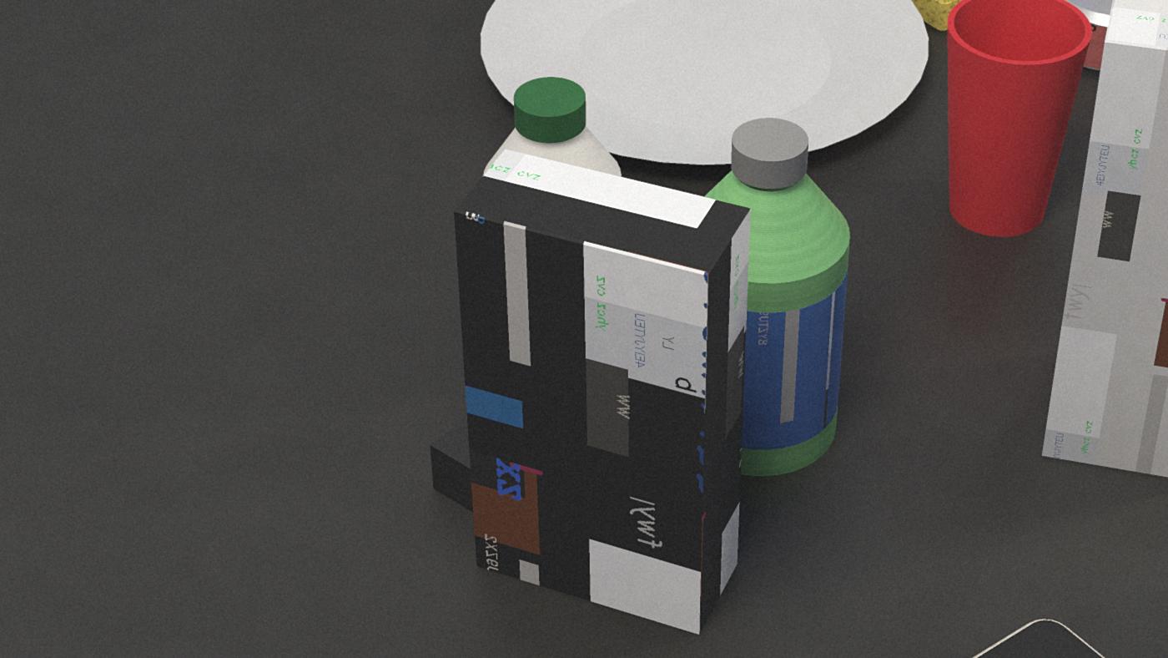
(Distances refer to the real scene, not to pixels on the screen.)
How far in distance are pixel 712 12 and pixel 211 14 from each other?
0.275 meters

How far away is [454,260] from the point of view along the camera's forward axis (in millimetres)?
1073

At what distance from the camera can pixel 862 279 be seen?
1.056 m

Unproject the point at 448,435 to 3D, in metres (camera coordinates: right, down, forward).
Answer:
(-0.056, 0.044, 0.939)

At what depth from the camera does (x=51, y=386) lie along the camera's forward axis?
100.6 centimetres

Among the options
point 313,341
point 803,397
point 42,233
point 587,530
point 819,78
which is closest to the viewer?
point 587,530

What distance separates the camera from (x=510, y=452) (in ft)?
2.838

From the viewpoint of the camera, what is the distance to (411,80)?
1.193 m

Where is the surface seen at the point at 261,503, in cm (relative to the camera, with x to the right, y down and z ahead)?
(-13.5, 7.3, 94.5)

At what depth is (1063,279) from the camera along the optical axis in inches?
41.49

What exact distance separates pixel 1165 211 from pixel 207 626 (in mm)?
406

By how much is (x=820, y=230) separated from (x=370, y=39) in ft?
1.340

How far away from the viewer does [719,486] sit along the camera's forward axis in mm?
856

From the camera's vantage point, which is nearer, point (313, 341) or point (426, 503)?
point (426, 503)

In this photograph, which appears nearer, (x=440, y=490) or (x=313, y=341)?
(x=440, y=490)

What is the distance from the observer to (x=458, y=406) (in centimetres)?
99.1

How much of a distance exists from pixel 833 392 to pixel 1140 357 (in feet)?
0.413
